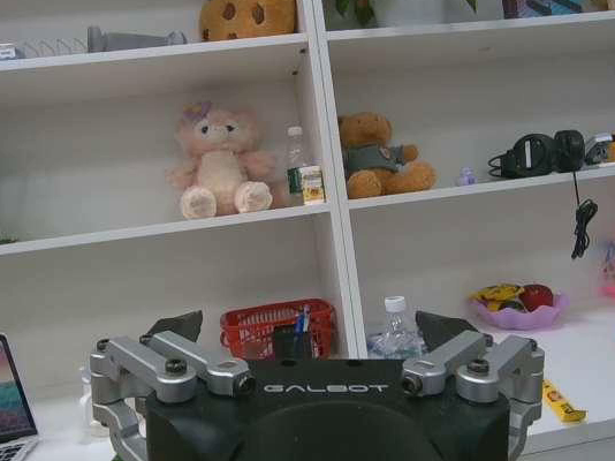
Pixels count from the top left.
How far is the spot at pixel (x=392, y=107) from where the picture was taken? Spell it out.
One hundred seventeen centimetres
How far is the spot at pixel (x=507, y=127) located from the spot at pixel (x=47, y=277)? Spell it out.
One hundred twenty-three centimetres
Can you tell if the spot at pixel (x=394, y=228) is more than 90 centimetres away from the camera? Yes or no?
Yes
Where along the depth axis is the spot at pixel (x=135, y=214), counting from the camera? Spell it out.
One hundred eight centimetres
